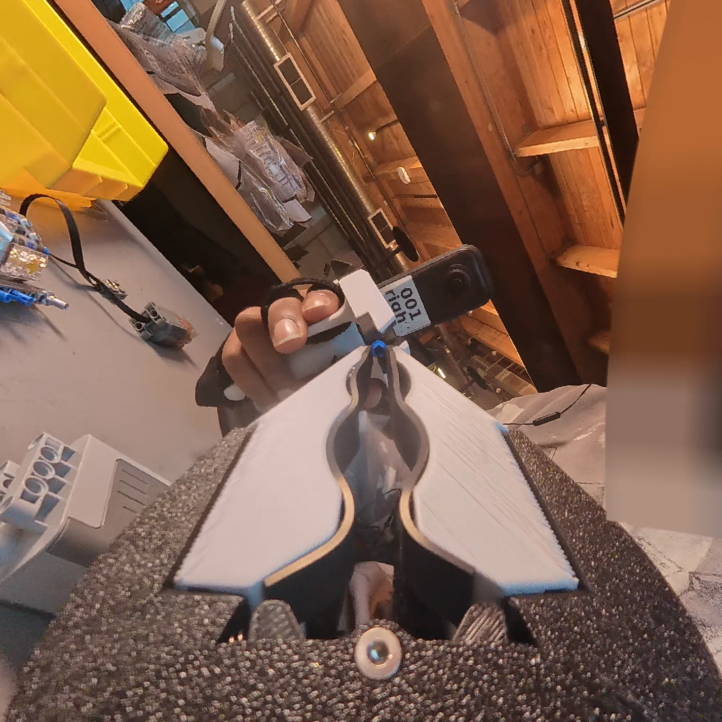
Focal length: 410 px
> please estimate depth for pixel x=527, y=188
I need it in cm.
about 414.5 centimetres
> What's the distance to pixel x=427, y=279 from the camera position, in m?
about 0.298 metres
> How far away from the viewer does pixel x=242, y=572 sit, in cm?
about 6.4 centimetres
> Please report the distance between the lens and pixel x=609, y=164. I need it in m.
about 2.896 metres
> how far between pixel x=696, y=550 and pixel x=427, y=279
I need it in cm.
about 23.5 centimetres
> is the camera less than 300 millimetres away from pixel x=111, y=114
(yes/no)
no
